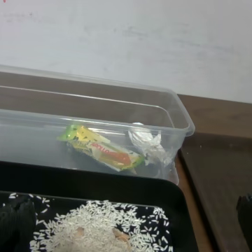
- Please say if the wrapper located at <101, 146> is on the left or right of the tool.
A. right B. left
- B.
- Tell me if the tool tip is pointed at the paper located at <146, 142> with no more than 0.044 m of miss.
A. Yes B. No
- B.
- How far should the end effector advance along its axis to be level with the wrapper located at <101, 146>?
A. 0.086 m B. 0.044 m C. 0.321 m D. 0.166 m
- D.
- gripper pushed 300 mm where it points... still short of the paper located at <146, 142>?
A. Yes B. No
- B.
